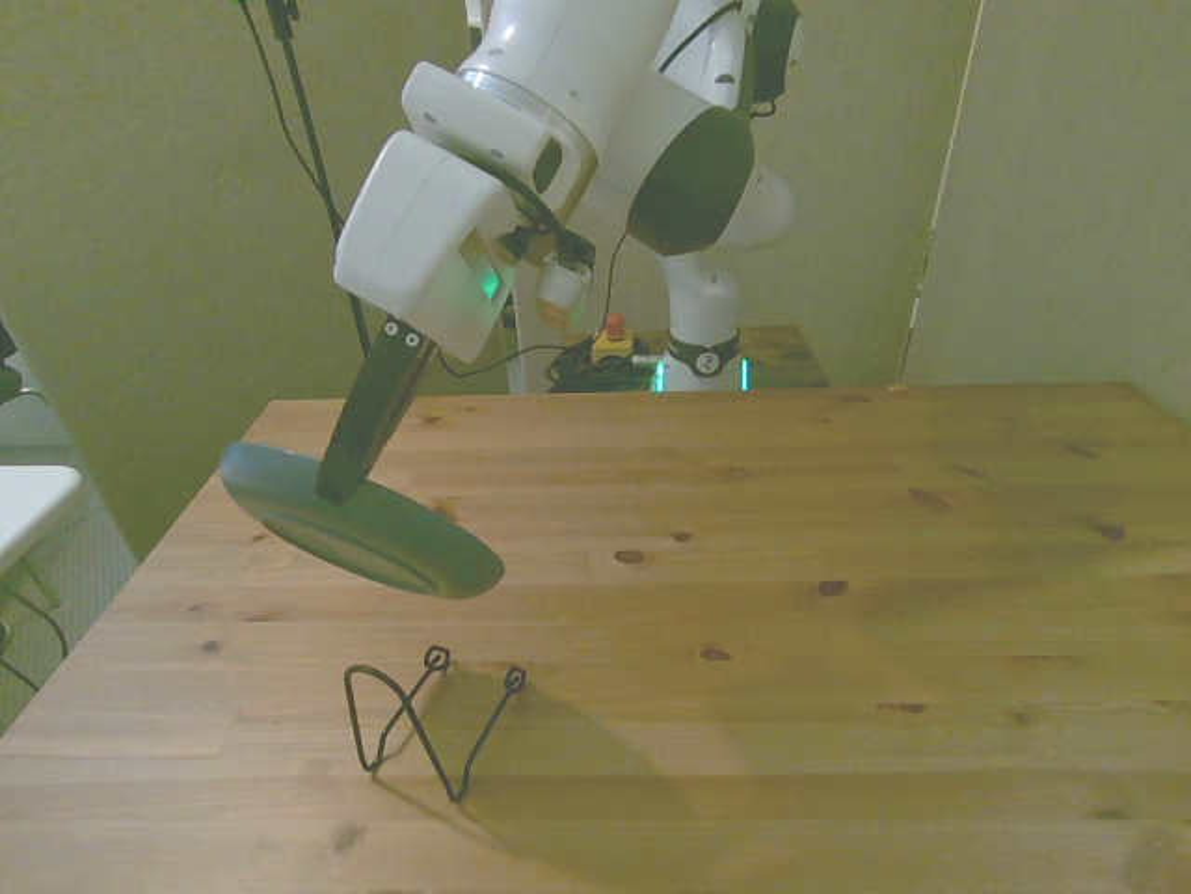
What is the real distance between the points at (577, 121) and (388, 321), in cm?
13.8
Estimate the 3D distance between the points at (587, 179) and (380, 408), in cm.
16.3
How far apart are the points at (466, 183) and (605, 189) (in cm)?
18.0
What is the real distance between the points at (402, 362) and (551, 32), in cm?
17.6
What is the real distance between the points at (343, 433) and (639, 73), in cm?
24.4
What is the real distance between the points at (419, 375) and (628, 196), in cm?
17.6
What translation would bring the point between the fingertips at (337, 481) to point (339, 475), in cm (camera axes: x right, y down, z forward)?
0.4, -0.3, -0.8
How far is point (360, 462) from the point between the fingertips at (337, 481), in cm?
2.1
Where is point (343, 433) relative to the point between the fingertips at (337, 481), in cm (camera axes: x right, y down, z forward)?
0.7, -2.6, -1.2
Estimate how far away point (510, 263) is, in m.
0.44
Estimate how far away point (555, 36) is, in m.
0.35
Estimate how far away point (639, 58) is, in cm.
37.2
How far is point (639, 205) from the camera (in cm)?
45.4
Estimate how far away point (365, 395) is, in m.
0.37
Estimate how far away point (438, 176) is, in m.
0.29
